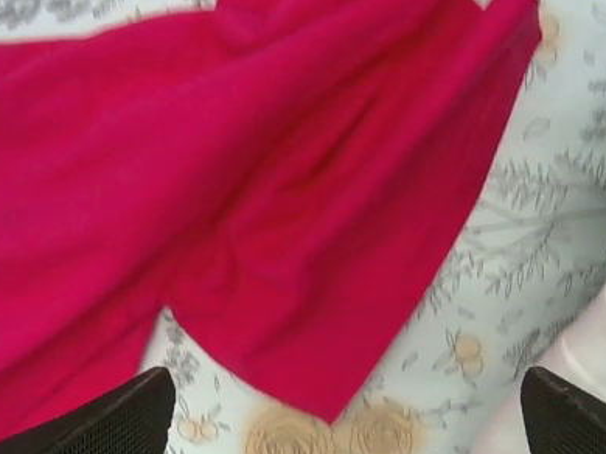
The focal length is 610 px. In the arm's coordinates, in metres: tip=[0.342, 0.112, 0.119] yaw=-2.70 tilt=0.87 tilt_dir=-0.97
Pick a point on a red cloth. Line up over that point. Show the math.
Red cloth: at (263, 164)
Spot straight below the gripper: (397, 345)
Offset right in the image ~ -0.051 m
Offset up in the image ~ 0.074 m
Image right, in the arm's axes = (cos(yaw), sin(yaw)) = (cos(-2.70), sin(-2.70)) = (-0.904, -0.427)
Image up, in the arm's axes = (-sin(yaw), cos(yaw)) = (0.427, -0.904)
Move = offset right * image right + offset up * image up = -0.051 * (-0.904, -0.427) + 0.074 * (0.427, -0.904) = (0.078, -0.045) m
Target = tip + move = (0.342, 0.112) + (0.078, -0.045) = (0.420, 0.067) m
Distance to move = sqrt(0.078**2 + (-0.045)**2) = 0.090 m
Lined up already (within 0.02 m)? 0.090 >= 0.02, so no
